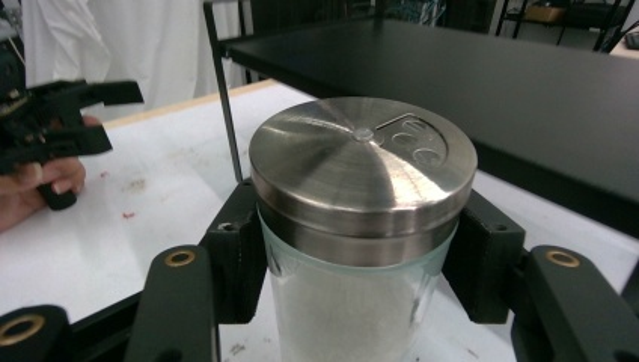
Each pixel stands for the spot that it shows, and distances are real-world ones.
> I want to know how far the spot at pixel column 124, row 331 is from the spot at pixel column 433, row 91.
0.172 metres
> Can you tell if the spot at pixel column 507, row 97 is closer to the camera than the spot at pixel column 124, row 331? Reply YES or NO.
NO
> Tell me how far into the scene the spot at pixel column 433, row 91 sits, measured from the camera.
0.179 metres
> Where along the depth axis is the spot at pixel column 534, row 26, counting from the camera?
2.724 metres
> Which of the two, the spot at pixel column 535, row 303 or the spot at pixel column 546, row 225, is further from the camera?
The spot at pixel column 546, row 225
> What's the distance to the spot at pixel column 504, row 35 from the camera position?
2.875 metres
